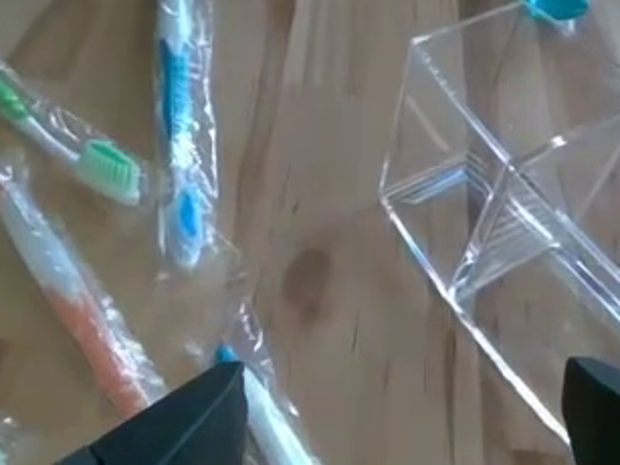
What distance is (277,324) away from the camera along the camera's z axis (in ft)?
0.773

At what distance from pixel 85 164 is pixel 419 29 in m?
0.184

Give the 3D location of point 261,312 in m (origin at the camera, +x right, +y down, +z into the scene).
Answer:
(-0.017, 0.029, 0.238)

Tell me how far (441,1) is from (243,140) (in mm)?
151

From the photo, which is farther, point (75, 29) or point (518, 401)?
point (75, 29)

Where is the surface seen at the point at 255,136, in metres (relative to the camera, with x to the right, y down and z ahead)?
(-0.023, -0.041, 0.291)

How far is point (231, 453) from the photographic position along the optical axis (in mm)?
92

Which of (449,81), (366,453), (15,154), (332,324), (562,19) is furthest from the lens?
(562,19)

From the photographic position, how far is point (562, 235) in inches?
10.64

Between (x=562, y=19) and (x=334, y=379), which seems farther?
(x=562, y=19)

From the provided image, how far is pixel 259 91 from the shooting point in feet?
1.010

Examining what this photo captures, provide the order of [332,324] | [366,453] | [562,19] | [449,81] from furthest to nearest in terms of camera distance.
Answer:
1. [562,19]
2. [449,81]
3. [332,324]
4. [366,453]

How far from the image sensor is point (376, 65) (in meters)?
0.325

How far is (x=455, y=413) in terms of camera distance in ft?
0.719

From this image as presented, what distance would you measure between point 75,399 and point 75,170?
9.5 cm

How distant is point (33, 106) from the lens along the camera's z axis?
28.6 centimetres

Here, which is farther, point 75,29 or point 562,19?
point 562,19

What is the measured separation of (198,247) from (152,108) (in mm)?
82

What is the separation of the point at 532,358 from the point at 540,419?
24 mm

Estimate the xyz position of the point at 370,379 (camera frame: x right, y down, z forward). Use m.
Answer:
(0.021, 0.051, 0.225)

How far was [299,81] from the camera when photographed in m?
0.314

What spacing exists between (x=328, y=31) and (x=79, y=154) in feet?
0.463

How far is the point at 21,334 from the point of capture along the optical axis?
227mm
